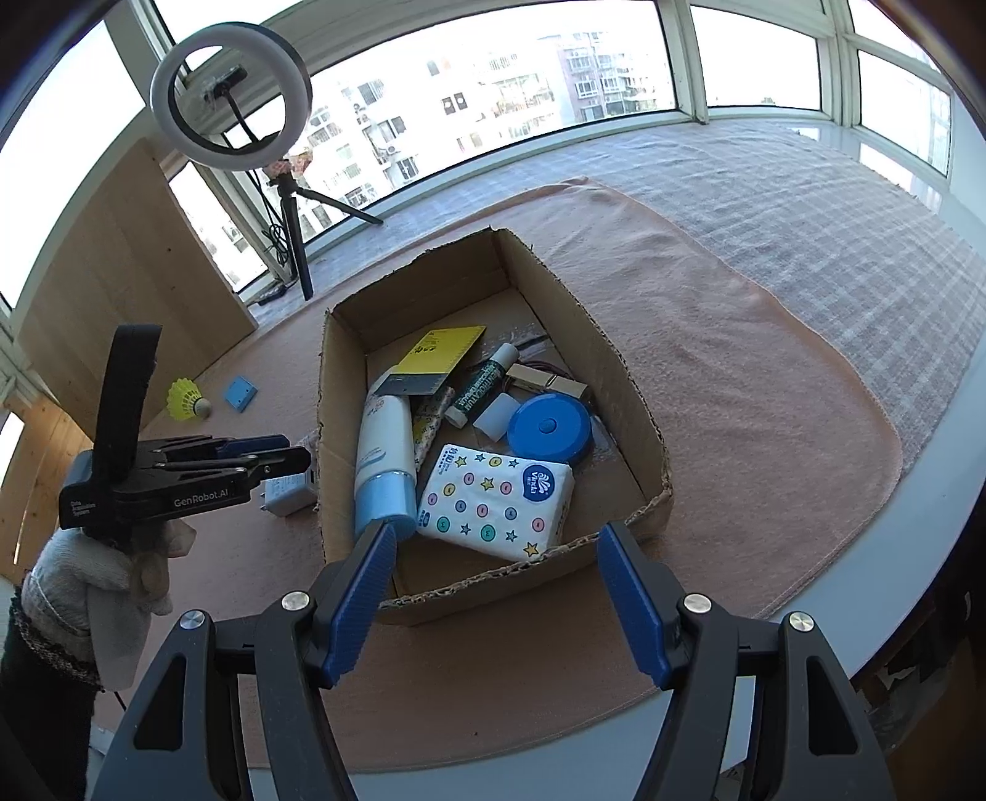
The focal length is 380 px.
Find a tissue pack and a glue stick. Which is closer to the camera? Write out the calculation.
Tissue pack: at (497, 500), depth ≈ 18.7 cm
Glue stick: at (484, 386), depth ≈ 25.8 cm
Comparison: 18.7 < 25.8
Answer: tissue pack
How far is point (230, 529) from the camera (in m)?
0.289
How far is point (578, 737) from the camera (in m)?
0.142
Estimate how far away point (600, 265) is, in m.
0.318
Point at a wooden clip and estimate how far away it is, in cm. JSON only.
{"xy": [549, 382], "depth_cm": 24.0}
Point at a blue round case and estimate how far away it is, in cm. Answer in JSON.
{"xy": [549, 429], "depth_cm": 21.7}
